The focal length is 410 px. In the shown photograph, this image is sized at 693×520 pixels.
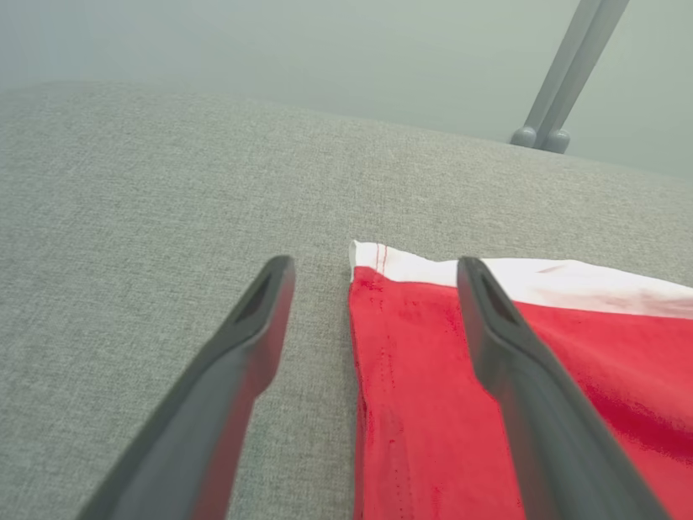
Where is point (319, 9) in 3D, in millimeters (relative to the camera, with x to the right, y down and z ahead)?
(-37, -344, 545)

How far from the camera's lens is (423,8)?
0.537m

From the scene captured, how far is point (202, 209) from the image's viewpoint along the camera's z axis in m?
0.230

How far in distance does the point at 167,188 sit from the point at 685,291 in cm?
30.1

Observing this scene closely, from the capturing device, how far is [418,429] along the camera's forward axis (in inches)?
6.14

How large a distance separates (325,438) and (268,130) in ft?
0.722

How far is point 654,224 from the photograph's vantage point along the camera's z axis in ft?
0.926

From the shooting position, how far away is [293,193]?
0.249m

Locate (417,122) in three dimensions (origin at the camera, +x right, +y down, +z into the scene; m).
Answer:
(0.117, -0.224, 0.649)

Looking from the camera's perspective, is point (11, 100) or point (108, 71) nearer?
point (11, 100)

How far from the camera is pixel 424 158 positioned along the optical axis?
0.303m

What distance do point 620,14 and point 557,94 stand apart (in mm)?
128

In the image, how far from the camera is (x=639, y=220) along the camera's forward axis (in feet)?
0.931

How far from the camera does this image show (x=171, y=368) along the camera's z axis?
16.6 centimetres

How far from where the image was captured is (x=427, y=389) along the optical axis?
16.7 cm

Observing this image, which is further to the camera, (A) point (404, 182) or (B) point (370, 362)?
(A) point (404, 182)

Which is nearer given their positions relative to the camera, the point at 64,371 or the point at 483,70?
the point at 64,371

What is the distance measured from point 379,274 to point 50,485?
5.87 inches

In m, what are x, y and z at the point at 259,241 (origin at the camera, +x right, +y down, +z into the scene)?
(-0.045, -0.010, 0.218)

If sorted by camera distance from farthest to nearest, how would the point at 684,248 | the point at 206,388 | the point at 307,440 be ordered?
the point at 684,248 → the point at 307,440 → the point at 206,388

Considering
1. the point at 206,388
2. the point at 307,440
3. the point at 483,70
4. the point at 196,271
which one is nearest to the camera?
the point at 206,388

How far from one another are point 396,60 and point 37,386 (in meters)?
0.583

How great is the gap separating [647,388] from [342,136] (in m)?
0.243
